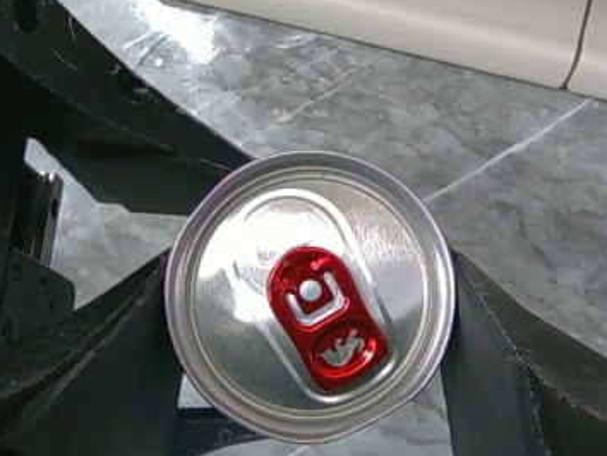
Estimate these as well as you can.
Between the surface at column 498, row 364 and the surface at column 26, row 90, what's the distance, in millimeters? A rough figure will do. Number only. 106
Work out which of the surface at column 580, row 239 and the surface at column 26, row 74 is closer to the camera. surface at column 26, row 74
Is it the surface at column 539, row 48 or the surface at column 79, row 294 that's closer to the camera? surface at column 539, row 48
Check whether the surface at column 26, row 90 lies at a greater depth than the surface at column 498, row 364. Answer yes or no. Yes
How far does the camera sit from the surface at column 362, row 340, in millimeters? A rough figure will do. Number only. 120
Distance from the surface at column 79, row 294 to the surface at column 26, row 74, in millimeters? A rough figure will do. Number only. 251
